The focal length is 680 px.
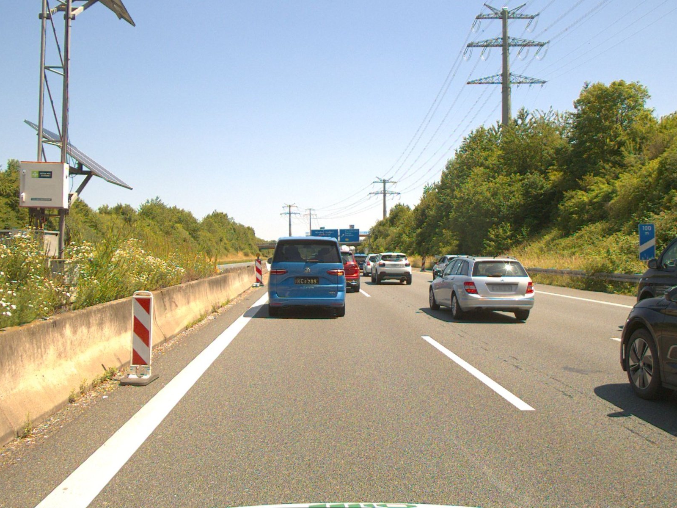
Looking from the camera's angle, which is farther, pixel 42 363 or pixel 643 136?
pixel 643 136

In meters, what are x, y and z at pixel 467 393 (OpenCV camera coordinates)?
(1.41, 1.44, 7.48)

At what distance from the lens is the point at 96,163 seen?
36.2ft

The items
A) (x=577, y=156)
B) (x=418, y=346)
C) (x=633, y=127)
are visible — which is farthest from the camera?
(x=577, y=156)

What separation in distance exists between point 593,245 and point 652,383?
33.7 metres

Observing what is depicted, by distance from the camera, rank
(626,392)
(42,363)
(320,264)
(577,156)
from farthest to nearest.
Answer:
(577,156)
(320,264)
(626,392)
(42,363)

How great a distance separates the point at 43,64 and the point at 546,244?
43.5 meters

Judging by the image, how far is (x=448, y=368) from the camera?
362 inches

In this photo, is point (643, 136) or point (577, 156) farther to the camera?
point (577, 156)

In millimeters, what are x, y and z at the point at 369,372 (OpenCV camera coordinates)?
(398, 1454, 8820)

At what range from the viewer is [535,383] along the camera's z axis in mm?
8136

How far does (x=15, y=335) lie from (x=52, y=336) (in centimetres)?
85

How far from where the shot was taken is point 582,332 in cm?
1350

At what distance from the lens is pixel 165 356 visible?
9.90m

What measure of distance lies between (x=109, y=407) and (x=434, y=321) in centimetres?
910

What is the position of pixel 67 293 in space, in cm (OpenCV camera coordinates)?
(-323, 44, 809)

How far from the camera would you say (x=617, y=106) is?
50464 mm

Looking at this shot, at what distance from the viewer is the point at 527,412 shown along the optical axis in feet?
21.6

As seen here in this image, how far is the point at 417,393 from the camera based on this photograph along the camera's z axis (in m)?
7.49

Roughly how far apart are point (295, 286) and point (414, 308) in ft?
14.8

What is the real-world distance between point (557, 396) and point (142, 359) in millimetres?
4728

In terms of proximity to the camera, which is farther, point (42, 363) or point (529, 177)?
point (529, 177)

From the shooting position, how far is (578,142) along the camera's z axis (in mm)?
52554
